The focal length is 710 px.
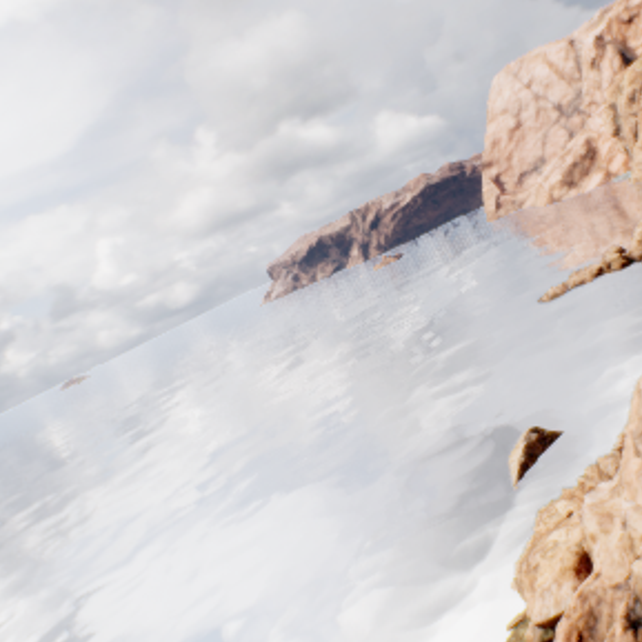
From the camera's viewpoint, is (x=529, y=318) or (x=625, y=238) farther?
(x=625, y=238)

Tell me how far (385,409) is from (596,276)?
66.1 feet

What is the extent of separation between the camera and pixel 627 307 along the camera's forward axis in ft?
139

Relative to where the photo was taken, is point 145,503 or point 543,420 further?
point 145,503

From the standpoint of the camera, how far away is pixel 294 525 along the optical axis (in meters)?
35.9

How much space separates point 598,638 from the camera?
587 inches

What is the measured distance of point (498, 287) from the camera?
6924 centimetres

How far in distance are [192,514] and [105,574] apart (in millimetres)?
5949

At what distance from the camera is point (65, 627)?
126 feet

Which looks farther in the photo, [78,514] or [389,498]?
[78,514]

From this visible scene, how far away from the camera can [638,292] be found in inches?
1749

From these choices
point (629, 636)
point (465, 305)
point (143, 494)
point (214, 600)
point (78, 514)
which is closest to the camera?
point (629, 636)

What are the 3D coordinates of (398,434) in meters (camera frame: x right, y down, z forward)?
(4.71, 6.54, 41.21)

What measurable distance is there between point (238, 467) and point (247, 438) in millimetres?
7723

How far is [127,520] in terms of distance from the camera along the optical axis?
175 feet

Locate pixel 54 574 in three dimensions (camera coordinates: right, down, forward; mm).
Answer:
(-17257, 16633, 49267)

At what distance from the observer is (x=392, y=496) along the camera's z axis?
33.1 m

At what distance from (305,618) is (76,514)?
1704 inches

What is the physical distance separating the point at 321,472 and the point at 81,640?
47.5 ft

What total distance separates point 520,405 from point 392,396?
49.4 feet

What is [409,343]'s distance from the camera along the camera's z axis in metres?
64.5

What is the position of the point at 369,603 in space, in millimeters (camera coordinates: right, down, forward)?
(1840, 9847, 25125)

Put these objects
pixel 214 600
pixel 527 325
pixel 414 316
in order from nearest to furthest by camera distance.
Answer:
pixel 214 600 < pixel 527 325 < pixel 414 316
